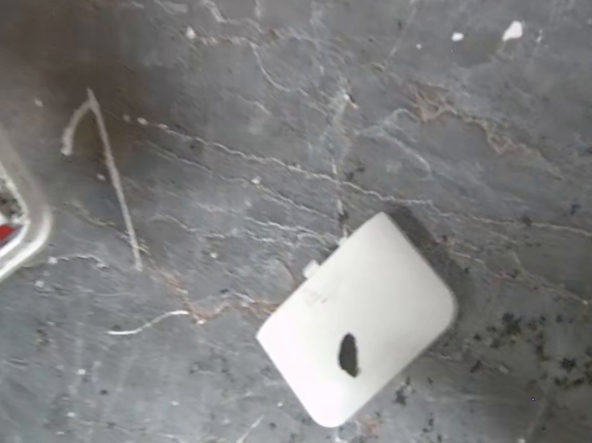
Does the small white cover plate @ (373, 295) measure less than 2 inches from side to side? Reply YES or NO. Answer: YES.
